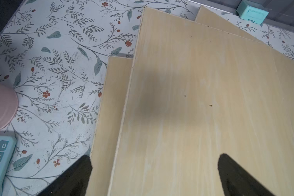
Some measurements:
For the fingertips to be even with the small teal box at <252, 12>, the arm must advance 32.5cm.
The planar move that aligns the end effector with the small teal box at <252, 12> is 25.9cm to the right and 9.6cm up.
